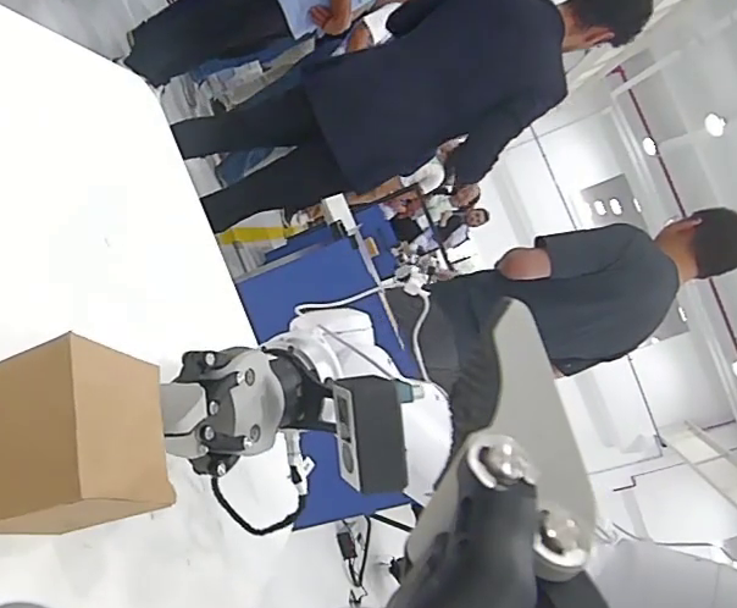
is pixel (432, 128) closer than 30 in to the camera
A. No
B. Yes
A. No
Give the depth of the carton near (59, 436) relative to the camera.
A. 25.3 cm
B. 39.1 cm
A. 25.3 cm
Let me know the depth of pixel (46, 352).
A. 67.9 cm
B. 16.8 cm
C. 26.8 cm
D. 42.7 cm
C. 26.8 cm
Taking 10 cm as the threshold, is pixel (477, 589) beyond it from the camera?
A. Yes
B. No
B. No
